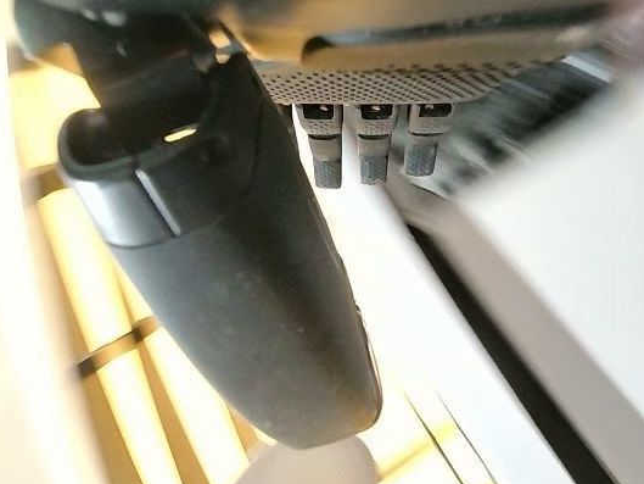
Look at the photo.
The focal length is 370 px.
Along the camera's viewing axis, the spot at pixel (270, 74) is 76 mm out.
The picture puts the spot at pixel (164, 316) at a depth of 69 mm.
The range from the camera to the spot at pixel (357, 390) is 94 mm.
